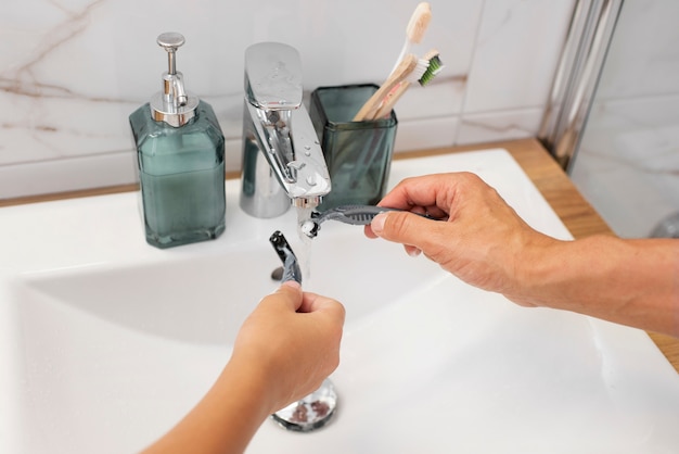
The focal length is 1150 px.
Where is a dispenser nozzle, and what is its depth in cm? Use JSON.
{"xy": [173, 87], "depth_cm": 91.4}
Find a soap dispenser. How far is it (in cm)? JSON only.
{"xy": [179, 161], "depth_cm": 94.9}
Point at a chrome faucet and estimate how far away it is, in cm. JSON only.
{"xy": [278, 136], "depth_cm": 91.7}
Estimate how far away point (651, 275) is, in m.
0.849
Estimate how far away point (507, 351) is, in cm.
100.3
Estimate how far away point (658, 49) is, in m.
1.135
